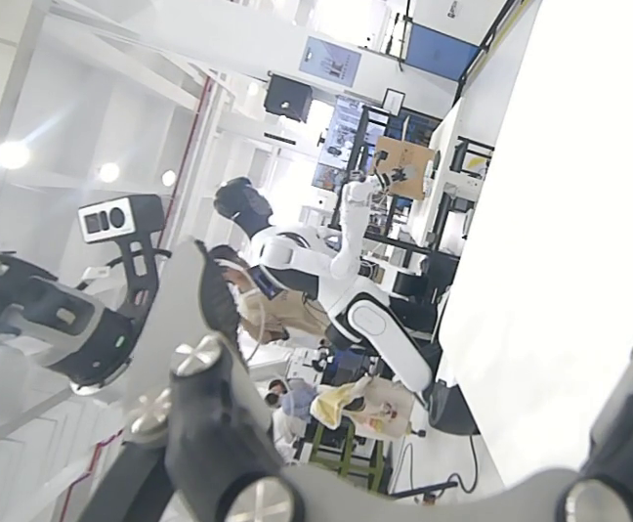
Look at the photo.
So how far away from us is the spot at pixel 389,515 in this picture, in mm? 61 millimetres.
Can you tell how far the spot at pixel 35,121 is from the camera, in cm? 377.4 centimetres.
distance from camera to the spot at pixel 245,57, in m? 3.691 metres.
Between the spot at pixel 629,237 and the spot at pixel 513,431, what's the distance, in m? 0.217 metres.
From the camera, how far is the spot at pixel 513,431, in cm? 37.1 centimetres.
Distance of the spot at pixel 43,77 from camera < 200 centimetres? No.
